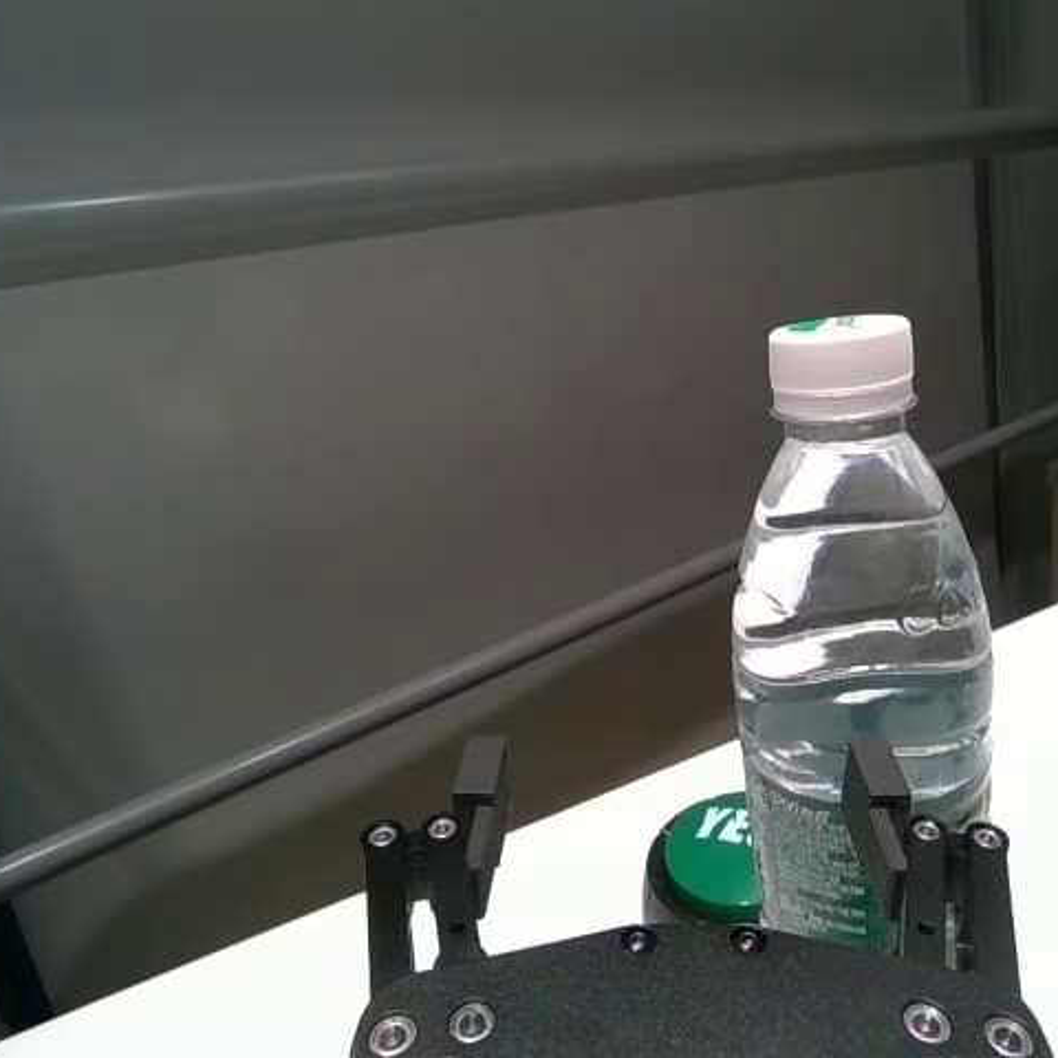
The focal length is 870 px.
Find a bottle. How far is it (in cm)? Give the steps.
Location: (862, 633)
Edges: (732, 641), (987, 626)
Size in pixels = √((987 - 732)² + (641 - 626)²) = 255 px
True size ≈ 6.0 cm
Depth = focal length · true size / size in pixels = 870 · 6.0 / 255 = 20.5 cm
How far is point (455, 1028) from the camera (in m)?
0.095
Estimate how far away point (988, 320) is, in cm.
127.6
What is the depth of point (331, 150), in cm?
71.8
